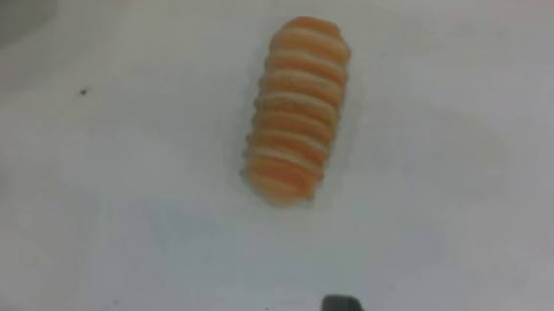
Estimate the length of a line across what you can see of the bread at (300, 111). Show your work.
Physical size: about 6.2 cm
Edge pixels: (256, 101), (338, 120)
Size in the image = sqrt((338 - 256)^2 + (120 - 101)^2) = 84 px
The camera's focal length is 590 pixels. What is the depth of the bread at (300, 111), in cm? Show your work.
Depth = focal length * physical size / size in the image = 590 * 6.2 / 84 = 43.5 cm
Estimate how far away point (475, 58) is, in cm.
47.5
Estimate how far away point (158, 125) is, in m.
0.47
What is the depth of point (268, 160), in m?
0.41
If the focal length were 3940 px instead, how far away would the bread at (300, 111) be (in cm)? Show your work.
Depth = focal length * physical size / size in the image = 3940 * 6.2 / 84 = 290.8 cm
